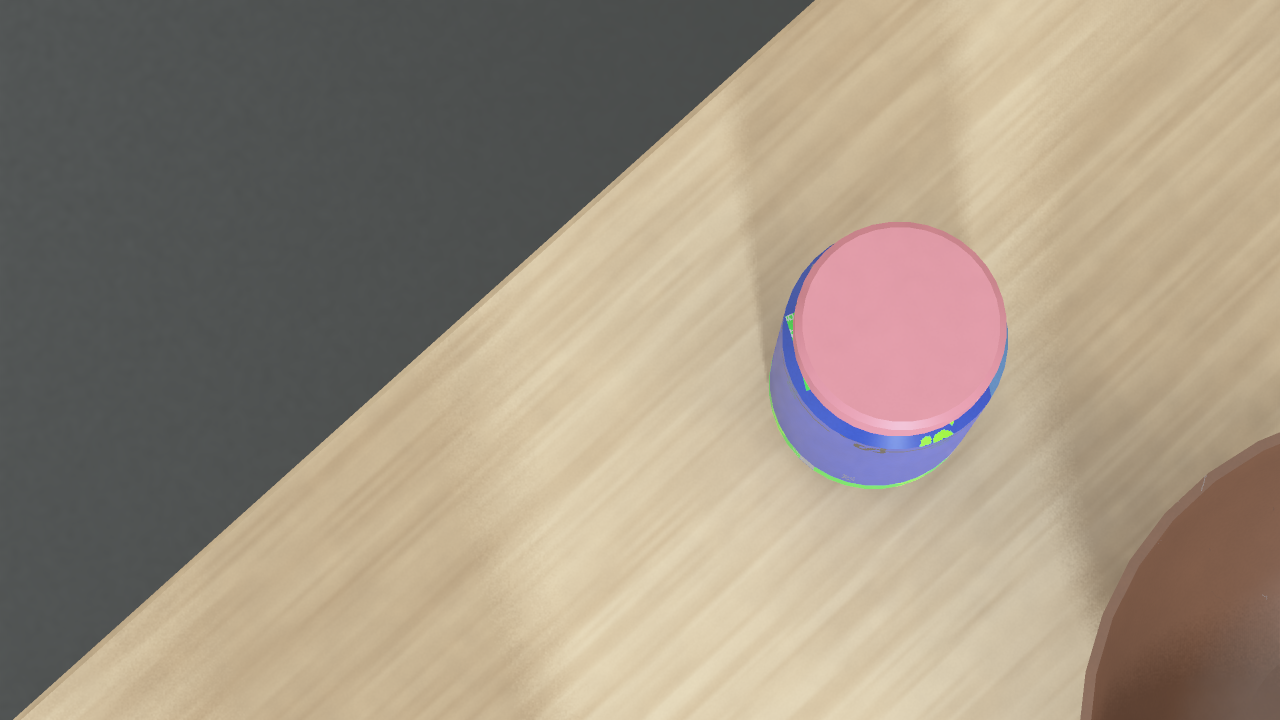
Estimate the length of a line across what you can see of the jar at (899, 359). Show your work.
True span ≈ 6.3 cm
Endpoints: (782, 320), (994, 391)
Apparent span = sqrt((994 - 782)^2 + (391 - 320)^2) = 224 px
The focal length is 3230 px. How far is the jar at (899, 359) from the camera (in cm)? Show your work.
Depth = focal length * true span / apparent span = 3230 * 6.3 / 224 = 90.8 cm
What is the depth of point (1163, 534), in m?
0.90
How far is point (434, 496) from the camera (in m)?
0.97
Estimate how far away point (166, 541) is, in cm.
162.7
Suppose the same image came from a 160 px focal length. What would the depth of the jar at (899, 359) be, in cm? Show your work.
Depth = focal length * true span / apparent span = 160 * 6.3 / 224 = 4.5 cm
